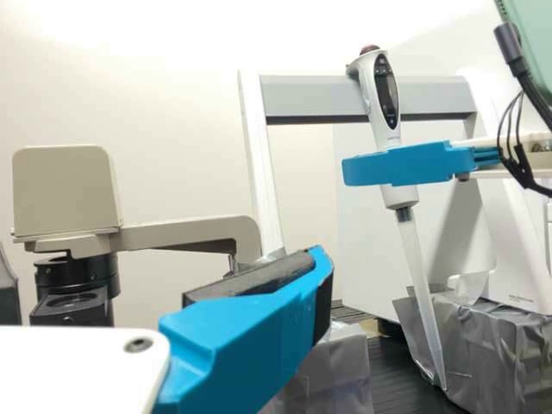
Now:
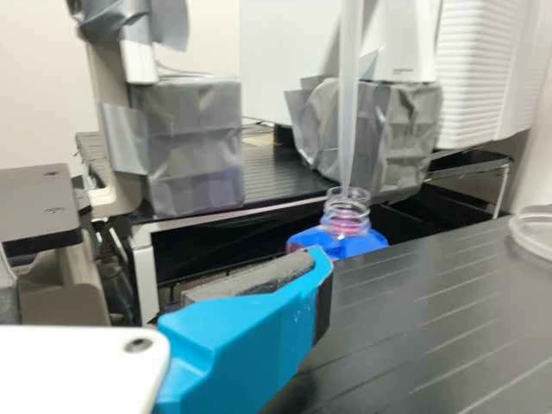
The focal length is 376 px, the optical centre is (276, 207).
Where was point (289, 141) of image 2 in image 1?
[397, 336]
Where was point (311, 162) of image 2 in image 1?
[432, 377]
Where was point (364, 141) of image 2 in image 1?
[494, 374]
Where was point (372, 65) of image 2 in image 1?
[484, 287]
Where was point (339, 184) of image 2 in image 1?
[470, 413]
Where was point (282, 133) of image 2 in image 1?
[388, 326]
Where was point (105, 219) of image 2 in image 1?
out of view
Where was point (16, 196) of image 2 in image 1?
out of view
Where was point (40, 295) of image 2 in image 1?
out of view
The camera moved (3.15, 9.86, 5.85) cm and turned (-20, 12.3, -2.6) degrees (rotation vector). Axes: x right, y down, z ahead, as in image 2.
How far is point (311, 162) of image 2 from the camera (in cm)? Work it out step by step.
Match in image 1: (432, 377)
Lens distortion: small
Corrected for the turn = (432, 377) rotated by (20, -12.3, 2.6) degrees = (330, 234)
Parallax in y = 234 − 162 = 72 px
Pixels from centre = 234 − 207 = 27 px
Depth = (focal length × move down − pixels from centre × move ahead) ÷ parallax = (376 × 9.86 − 27 × 5.85) ÷ 72 = (3707.36 − 157.95) ÷ 72 = 3549.41 ÷ 72 = 49.3 cm
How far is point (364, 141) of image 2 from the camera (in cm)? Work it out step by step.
Match in image 1: (494, 374)
Lens distortion: small
Corrected for the turn = (494, 374) rotated by (20, -12.3, 2.6) degrees = (380, 231)
Parallax in y = 231 − 141 = 90 px
Pixels from centre = 231 − 207 = 24 px
Depth = (focal length × move down − pixels from centre × move ahead) ÷ parallax = (376 × 9.86 − 24 × 5.85) ÷ 90 = (3707.36 − 140.4) ÷ 90 = 3566.96 ÷ 90 = 39.6 cm
